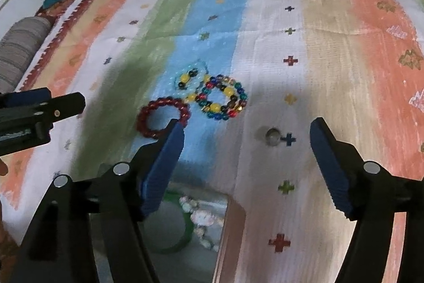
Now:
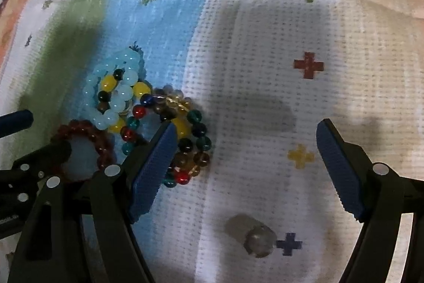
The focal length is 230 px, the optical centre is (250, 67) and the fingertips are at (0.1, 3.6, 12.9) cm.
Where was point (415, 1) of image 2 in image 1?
[352, 26]
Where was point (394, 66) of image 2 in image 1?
[335, 56]
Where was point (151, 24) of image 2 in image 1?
[208, 50]
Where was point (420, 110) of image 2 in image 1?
[351, 74]
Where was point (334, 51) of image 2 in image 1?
[303, 54]
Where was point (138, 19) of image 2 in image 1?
[199, 48]
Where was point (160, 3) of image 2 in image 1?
[212, 39]
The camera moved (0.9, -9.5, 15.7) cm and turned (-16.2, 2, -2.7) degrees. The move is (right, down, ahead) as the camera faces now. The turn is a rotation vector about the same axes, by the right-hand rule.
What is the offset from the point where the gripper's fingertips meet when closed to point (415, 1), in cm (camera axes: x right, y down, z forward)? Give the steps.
In image 1: (352, 26)
Lens distortion: too large to triangulate
Estimated depth ≈ 16.4 cm
Right of the camera ≈ 15.1 cm
Down from the camera ≈ -6.1 cm
Offset = (right, down, depth) - fingertips = (15.1, -6.1, 16.4) - (0.1, 3.6, 12.9) = (15.0, -9.7, 3.5) cm
Between the fingers? no
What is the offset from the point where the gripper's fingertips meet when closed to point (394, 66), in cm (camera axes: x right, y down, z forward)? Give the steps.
In image 1: (335, 56)
Lens distortion: large, but it mostly cancels out here
With the camera's turn undone = (335, 56) rotated by (16.2, -2, 2.7) degrees = (332, -7)
Parallax in y = -7 - 66 = -73 px
Pixels from centre = -7 - 67 = -74 px
Depth = (focal length × move down - pixels from centre × move ahead) / parallax = (230 × (-9.5) - (-74) × 15.7) / (-73) = (-2185 - (-1161.8)) / (-73) = -1023.2 / (-73) = 14.0 cm
Right of the camera ≈ 10.2 cm
Down from the camera ≈ -0.1 cm
Offset = (right, down, depth) - fingertips = (10.2, -0.1, 14.0) - (0.1, 3.6, 12.9) = (10.1, -3.7, 1.1) cm
Between the fingers? no
